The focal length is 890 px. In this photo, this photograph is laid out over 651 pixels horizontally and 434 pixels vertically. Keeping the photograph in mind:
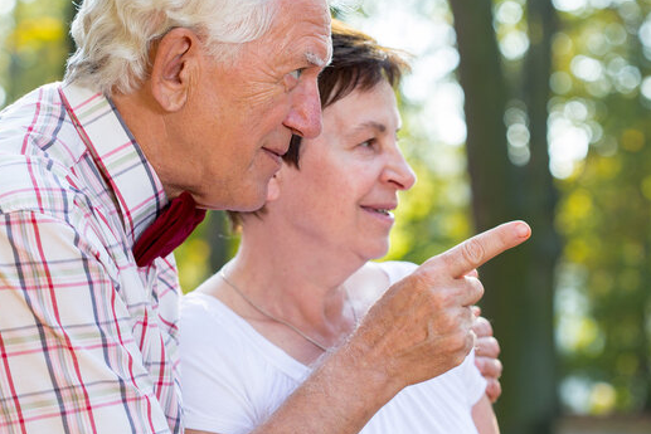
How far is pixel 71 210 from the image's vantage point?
159cm

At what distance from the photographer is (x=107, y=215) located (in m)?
1.76

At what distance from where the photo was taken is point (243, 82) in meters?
1.90

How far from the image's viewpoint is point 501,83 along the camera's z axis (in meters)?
9.36

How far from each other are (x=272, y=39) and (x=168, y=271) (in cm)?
67

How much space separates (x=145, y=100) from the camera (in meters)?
1.90

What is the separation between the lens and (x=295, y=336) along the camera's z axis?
8.31 feet

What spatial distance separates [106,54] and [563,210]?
696 inches

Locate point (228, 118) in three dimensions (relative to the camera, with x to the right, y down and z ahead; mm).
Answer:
(-209, -212, 1905)

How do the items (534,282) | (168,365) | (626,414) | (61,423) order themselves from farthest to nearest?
(626,414)
(534,282)
(168,365)
(61,423)

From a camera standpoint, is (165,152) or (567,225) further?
(567,225)

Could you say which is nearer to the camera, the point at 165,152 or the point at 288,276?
the point at 165,152

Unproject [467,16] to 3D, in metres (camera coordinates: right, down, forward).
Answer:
(1.49, -2.09, 9.24)

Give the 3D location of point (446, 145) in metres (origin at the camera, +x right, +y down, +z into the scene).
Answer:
(3.16, -1.88, 23.19)

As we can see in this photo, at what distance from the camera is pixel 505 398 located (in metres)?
10.1

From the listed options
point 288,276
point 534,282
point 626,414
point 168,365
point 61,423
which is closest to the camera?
point 61,423

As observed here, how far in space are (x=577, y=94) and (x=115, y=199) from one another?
17000mm

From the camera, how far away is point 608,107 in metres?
16.7

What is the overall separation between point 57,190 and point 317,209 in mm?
1043

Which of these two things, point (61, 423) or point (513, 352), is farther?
point (513, 352)

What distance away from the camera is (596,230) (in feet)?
59.8

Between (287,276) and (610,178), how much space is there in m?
16.1

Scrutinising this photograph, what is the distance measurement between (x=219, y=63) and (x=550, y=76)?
10971 millimetres
